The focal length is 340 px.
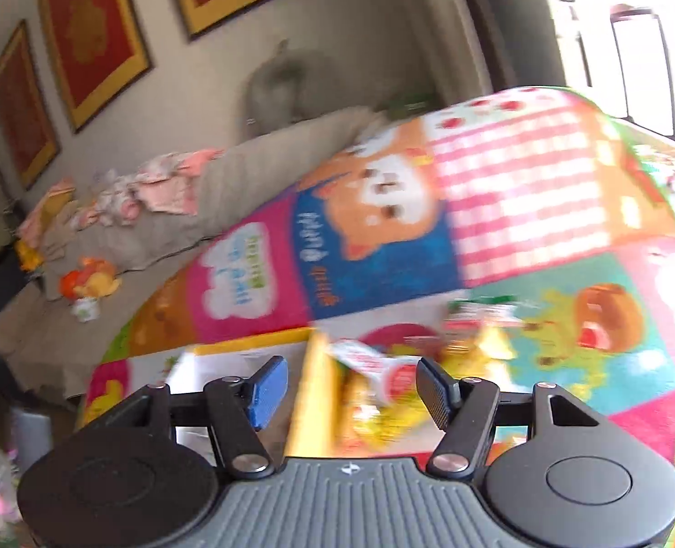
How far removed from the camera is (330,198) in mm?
430

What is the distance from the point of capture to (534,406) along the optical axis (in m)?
0.073

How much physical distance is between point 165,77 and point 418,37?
1.086 meters

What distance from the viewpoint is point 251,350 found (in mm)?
336

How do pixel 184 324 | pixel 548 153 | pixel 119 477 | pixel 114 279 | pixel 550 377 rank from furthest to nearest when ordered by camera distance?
pixel 114 279
pixel 184 324
pixel 548 153
pixel 550 377
pixel 119 477

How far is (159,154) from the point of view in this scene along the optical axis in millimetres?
1323

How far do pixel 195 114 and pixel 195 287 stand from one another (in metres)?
1.051

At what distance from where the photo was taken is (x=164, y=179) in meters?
1.146

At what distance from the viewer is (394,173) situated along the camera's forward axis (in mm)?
399

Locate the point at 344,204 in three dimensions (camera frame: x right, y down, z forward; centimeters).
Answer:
(0.8, -8.7, 41.7)

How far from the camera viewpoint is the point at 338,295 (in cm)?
42.4

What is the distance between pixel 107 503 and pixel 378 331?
0.362m

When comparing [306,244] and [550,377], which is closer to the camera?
[550,377]

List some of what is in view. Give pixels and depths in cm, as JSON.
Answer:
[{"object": "loose snack packets", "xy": [383, 386], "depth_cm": 29.1}]

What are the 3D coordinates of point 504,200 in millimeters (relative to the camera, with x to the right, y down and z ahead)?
(189, -84, 346)

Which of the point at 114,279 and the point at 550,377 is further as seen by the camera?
the point at 114,279

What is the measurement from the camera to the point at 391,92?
1.050m

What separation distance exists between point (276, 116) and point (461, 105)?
0.822m
